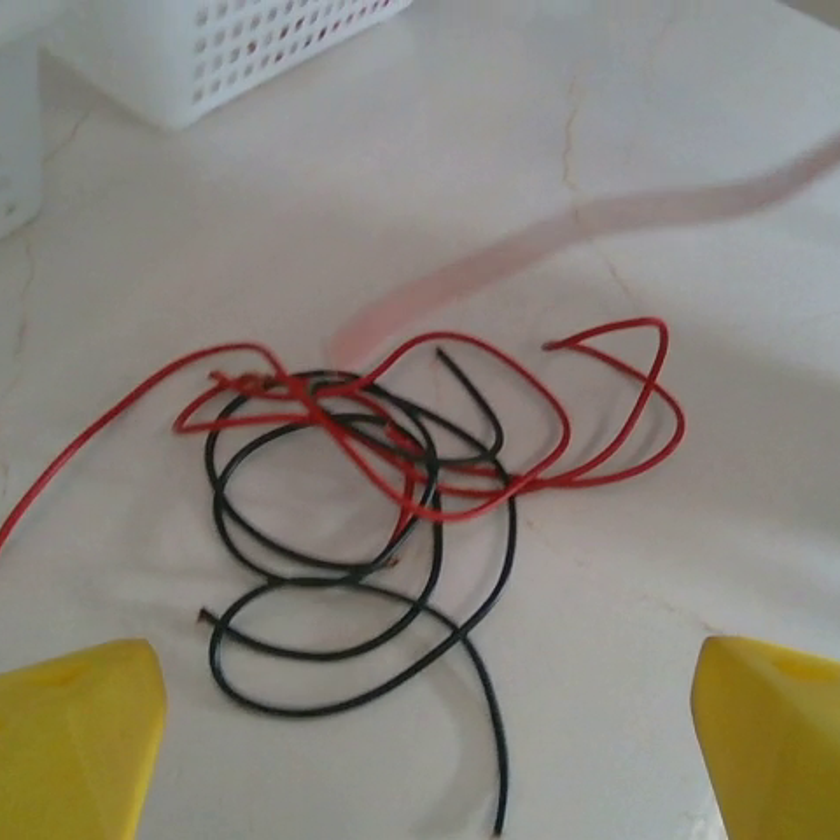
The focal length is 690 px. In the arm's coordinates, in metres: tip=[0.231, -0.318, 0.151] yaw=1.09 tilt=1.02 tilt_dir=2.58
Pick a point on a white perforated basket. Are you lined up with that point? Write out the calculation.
White perforated basket: pixel (172, 60)
Spot straight below the gripper: (370, 774)
Error right in the image ≈ -0.095 m
Error up in the image ≈ 0.262 m
Image right, in the arm's axes = (cos(yaw), sin(yaw)) = (cos(1.09), sin(1.09)) = (0.462, 0.887)
Image up, in the arm's axes = (-sin(yaw), cos(yaw)) = (-0.887, 0.462)
Move = error right × image right + error up × image up = -0.095 × (0.462, 0.887) + 0.262 × (-0.887, 0.462) = (-0.276, 0.037) m
Target = tip + move = (0.231, -0.318) + (-0.276, 0.037) = (-0.045, -0.281) m
Length of the move = √((-0.276)² + 0.037²) = 0.278 m
Lined up (within 0.02 m)? 0.278 ≥ 0.02, so no
